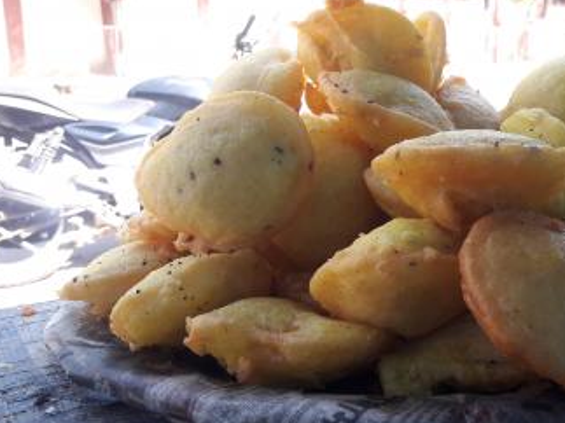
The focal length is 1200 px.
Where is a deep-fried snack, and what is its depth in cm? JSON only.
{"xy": [284, 343], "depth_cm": 42.4}
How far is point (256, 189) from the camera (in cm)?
42.7
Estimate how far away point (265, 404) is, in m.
0.422
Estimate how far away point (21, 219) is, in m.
0.608
